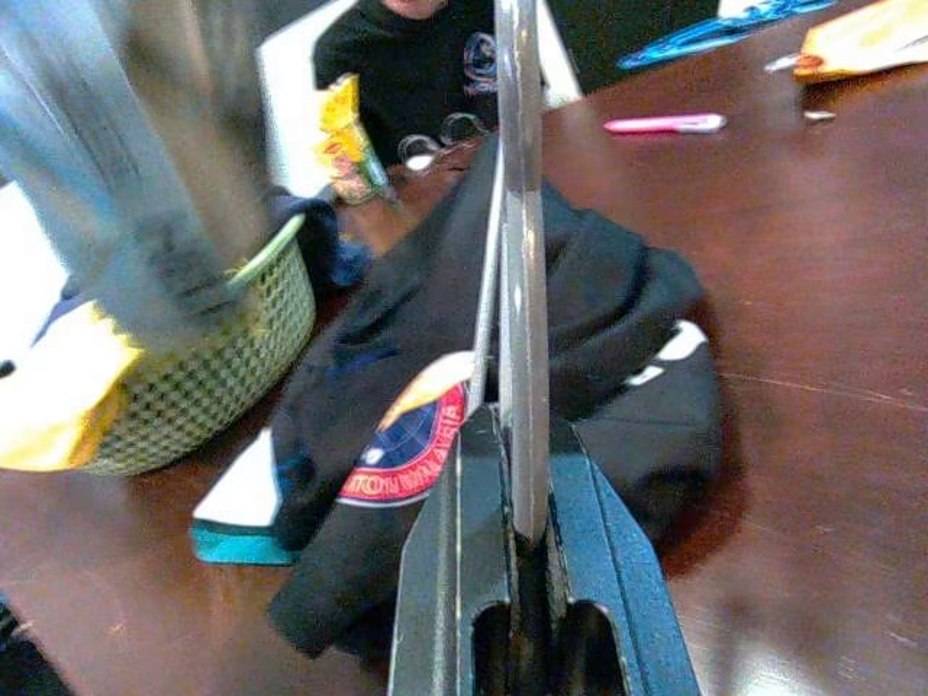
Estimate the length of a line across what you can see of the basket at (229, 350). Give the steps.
Real size: about 20.3 cm
Edge pixels: (98, 473), (308, 278)
Size in pixels = sqrt((308 - 98)^2 + (473 - 278)^2) = 287 px
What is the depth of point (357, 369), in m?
0.28
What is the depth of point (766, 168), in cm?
34.5
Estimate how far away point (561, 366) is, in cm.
21.6
